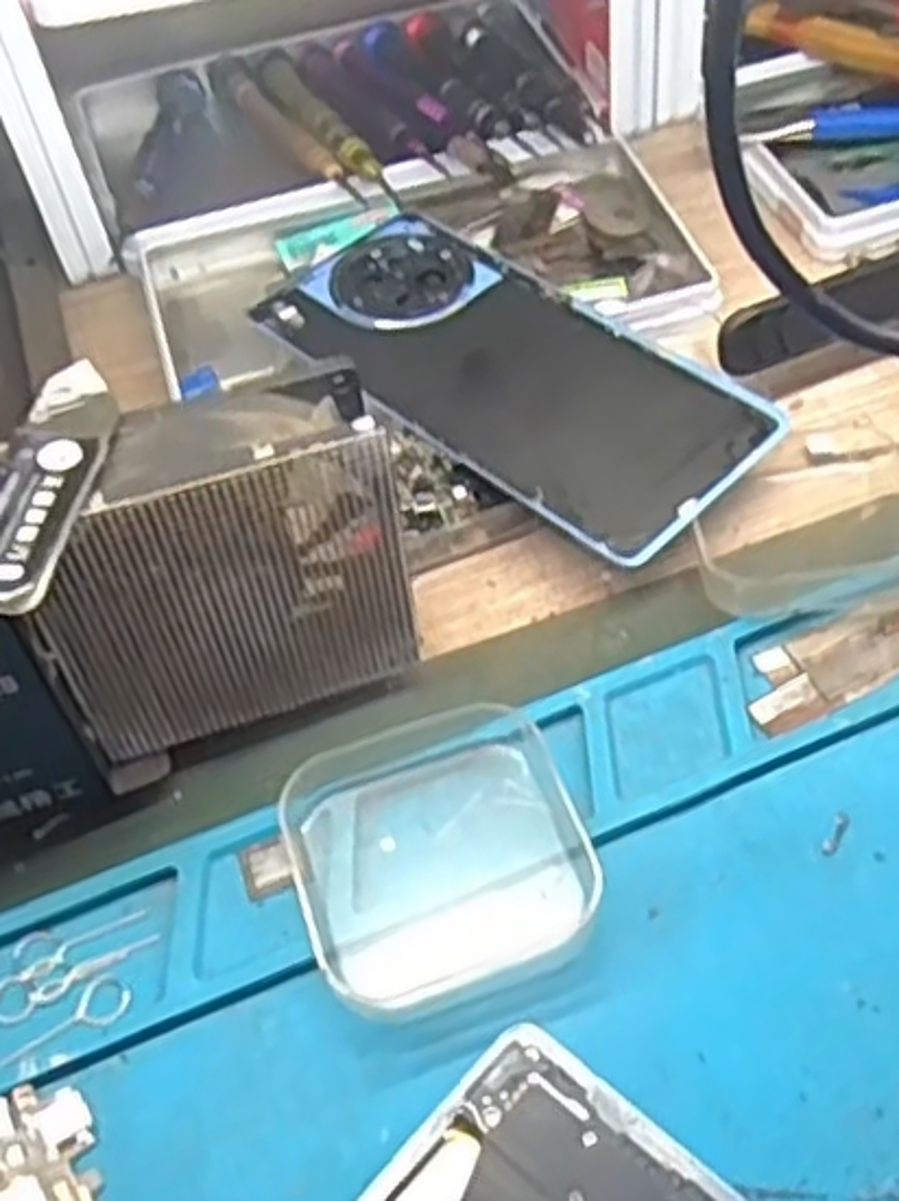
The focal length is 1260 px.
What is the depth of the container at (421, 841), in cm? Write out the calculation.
Edges: (301, 912), (581, 816)
True span ≈ 6.7 cm
Span in the image = √((581 − 301)² + (912 − 816)²) = 296 px
Distance from the camera = focal length × true span / span in the image = 1260 × 6.7 / 296 = 28.5 cm
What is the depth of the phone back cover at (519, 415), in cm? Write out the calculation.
Edges: (337, 251), (717, 502)
True span ≈ 13.5 cm
Span in the image = √((717 − 337)² + (502 − 251)²) = 455 px
Distance from the camera = focal length × true span / span in the image = 1260 × 13.5 / 455 = 37.4 cm
